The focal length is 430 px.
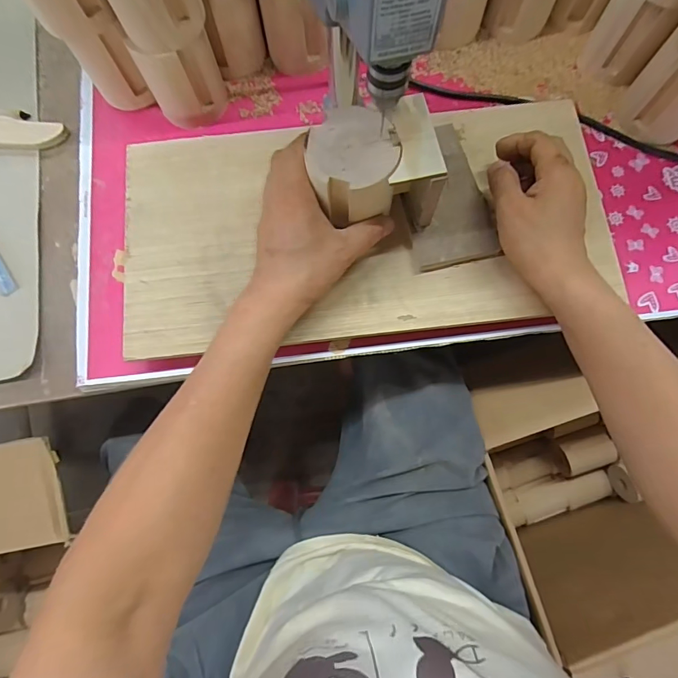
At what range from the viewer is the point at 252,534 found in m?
0.513

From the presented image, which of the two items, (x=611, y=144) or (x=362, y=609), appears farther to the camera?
(x=611, y=144)

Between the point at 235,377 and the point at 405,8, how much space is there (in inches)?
10.07

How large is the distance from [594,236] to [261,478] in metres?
0.879

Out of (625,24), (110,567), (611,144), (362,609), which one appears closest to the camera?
(110,567)

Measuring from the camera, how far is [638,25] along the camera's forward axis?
1.393 ft

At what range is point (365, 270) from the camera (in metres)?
0.427

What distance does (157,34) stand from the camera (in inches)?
15.30

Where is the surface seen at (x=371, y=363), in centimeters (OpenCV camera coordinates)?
(4.6, 3.5, 60.6)

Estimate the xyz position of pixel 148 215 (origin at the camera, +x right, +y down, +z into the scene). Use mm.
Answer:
(-197, -128, 442)

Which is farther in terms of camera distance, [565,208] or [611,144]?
[611,144]

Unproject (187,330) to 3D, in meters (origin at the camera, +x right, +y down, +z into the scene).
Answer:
(-0.147, -0.008, 0.415)

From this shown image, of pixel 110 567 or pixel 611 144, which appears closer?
pixel 110 567

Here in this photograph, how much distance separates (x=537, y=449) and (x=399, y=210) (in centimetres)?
72.3

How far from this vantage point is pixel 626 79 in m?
0.469

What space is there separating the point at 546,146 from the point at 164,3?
35.0 cm

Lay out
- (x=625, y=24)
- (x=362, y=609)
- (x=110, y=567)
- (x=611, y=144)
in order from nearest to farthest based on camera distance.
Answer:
(x=110, y=567), (x=362, y=609), (x=625, y=24), (x=611, y=144)

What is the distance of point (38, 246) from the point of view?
0.484 m

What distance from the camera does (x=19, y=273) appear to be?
475 mm

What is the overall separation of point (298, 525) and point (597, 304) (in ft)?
1.316

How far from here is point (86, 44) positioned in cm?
41.8

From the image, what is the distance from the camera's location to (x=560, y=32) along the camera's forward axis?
1.655 feet

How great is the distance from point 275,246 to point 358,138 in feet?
0.363
